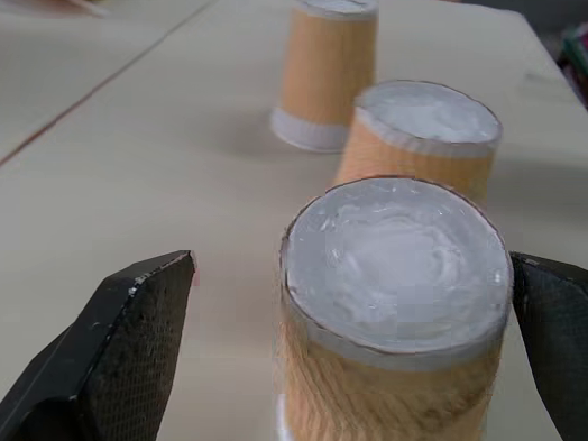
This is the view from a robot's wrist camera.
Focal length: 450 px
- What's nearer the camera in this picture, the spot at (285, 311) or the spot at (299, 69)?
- Looking at the spot at (285, 311) and the spot at (299, 69), what sits nearer the lens is the spot at (285, 311).
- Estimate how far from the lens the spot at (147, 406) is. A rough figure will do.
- The camera is separated from the spot at (147, 406) by 73 mm.
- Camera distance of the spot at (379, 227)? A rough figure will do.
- Measured from the camera, the spot at (379, 227) is 100 mm away.
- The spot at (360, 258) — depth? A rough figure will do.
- Looking through the camera, the spot at (360, 258) is about 96 mm away.
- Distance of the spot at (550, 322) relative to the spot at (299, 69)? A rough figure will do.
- The real-world distance between the spot at (299, 69) and the spot at (550, 322) is approximately 226 mm.
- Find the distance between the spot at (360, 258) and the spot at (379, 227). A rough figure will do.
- Taking depth into account, the spot at (360, 258) and the spot at (379, 227) are 9 mm apart.
